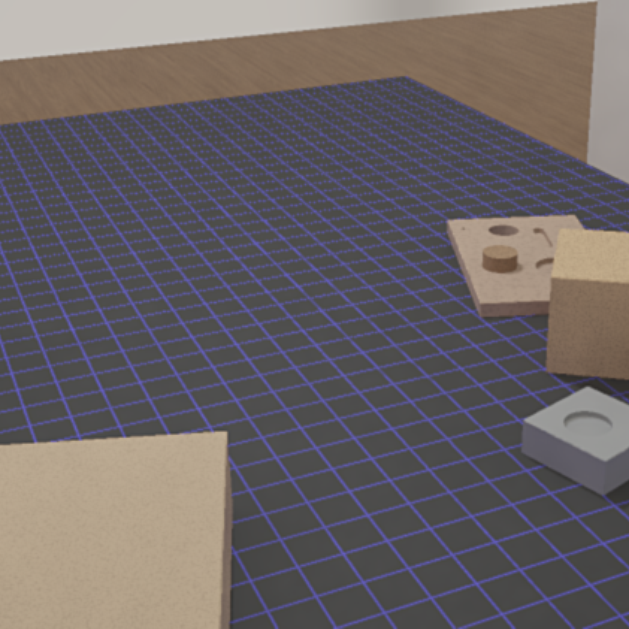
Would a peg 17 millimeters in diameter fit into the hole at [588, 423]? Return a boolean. True
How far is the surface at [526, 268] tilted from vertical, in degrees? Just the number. 89
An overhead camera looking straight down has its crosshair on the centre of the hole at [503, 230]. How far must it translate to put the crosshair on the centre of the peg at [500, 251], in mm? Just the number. 79
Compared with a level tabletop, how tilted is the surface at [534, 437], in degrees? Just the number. 90
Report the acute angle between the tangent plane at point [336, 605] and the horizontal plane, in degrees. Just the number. 0
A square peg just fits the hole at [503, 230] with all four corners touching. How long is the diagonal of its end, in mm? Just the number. 26
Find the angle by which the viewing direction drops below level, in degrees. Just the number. 25
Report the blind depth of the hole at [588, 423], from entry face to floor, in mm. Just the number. 4
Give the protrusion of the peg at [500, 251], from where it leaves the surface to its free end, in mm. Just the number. 13
